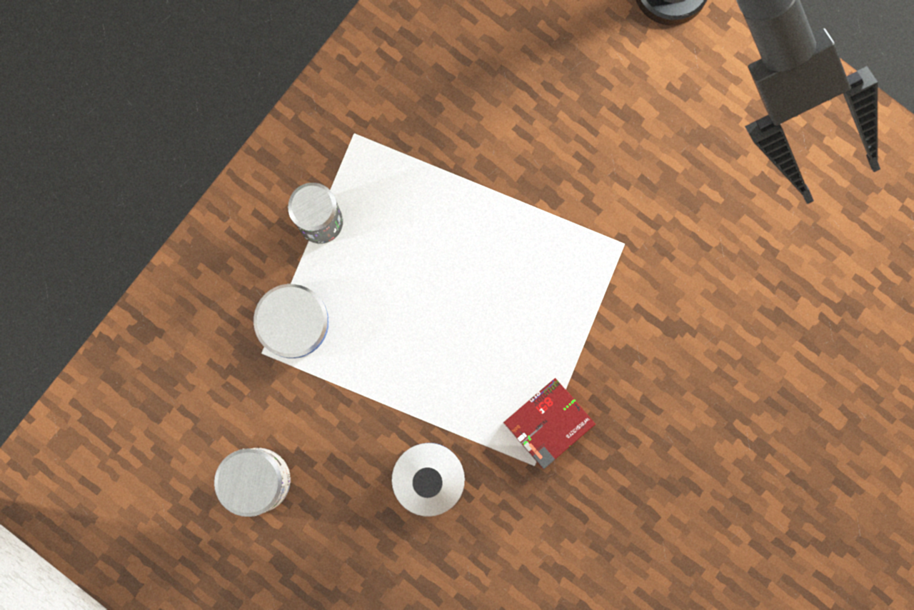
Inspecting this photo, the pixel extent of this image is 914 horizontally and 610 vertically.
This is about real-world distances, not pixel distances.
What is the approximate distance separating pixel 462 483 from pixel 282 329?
0.31 meters

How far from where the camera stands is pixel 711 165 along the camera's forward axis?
1.97 meters

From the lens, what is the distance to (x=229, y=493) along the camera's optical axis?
5.970 ft

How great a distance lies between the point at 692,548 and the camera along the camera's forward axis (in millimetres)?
1929

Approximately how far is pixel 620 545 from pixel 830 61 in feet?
2.17

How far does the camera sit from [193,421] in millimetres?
1935

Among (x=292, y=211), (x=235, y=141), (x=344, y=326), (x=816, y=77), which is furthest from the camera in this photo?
(x=235, y=141)

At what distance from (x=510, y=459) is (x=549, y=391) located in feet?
0.31

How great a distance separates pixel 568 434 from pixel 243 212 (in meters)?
0.46

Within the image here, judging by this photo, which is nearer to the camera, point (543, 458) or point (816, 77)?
point (816, 77)

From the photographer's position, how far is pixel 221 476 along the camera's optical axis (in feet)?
5.97

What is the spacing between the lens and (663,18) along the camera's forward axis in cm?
195.1

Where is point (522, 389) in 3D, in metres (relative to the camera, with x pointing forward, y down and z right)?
(1.942, 0.099, 0.076)

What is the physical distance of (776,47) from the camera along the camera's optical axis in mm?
1500

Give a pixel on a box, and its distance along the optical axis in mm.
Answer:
[549, 423], 1912 mm

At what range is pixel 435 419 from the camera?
6.358 feet

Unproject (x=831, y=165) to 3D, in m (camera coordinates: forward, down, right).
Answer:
(1.967, -0.165, 0.443)

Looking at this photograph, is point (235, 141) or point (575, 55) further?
point (235, 141)
